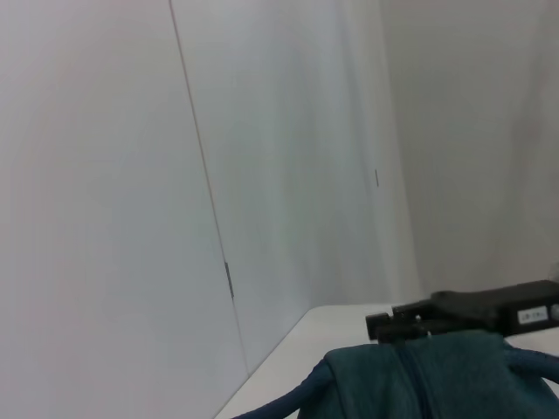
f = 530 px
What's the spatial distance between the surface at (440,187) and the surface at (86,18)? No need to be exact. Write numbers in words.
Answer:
Four feet.
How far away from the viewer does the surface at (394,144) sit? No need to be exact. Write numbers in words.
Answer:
Five feet.
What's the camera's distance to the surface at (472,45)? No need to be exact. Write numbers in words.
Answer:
Four feet.
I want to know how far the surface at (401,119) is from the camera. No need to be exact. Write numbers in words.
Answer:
Five feet.
